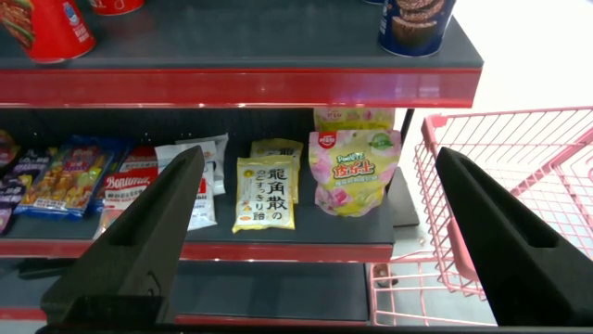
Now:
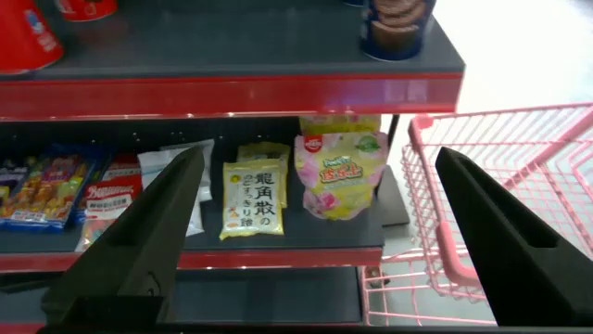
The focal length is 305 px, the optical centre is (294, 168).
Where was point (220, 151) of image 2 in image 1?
[234, 146]
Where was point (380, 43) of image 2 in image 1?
[399, 38]
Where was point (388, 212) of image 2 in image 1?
[398, 214]
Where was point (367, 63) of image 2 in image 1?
[385, 58]
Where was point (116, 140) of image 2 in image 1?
[133, 133]
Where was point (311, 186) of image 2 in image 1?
[324, 182]
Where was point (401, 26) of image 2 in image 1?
[420, 22]
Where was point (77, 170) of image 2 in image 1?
[96, 161]
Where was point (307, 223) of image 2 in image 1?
[318, 218]
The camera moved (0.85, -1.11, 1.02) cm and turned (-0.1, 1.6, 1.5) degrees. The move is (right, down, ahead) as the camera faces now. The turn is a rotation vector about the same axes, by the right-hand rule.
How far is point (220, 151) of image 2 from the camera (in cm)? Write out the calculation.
Match in image 1: (234, 146)
Lens distortion: small
Corrected for the turn = (234, 146) rotated by (0.1, -1.6, -1.5) degrees = (225, 147)
Shift in x = 225 - 220 = 5 px, too small to triangulate
Depth: about 79.2 cm
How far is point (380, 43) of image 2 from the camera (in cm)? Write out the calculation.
Match in image 1: (399, 38)
Lens distortion: small
Corrected for the turn = (399, 38) rotated by (0.1, -1.6, -1.5) degrees = (386, 36)
Shift in y = 36 - 43 = -7 px, too small to triangulate
Depth: about 28.4 cm
